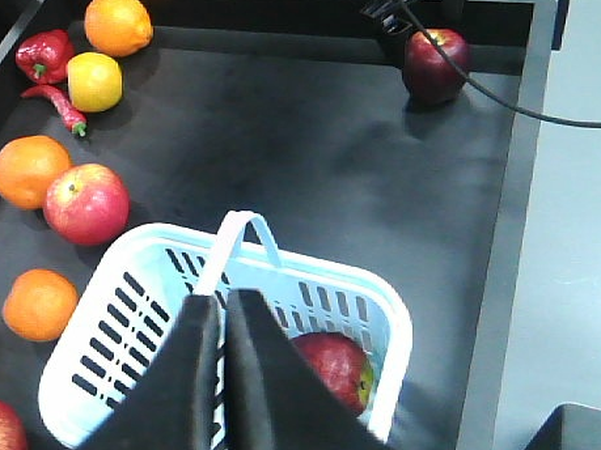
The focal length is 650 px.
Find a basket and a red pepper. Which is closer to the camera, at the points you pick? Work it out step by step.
Basket: at (159, 263), depth ≈ 60.9 cm
Red pepper: at (42, 56), depth ≈ 94.0 cm
Depths: 60.9 < 94.0
Answer: basket
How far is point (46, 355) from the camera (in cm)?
71.7
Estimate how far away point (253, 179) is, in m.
0.78
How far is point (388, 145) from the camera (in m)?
0.75
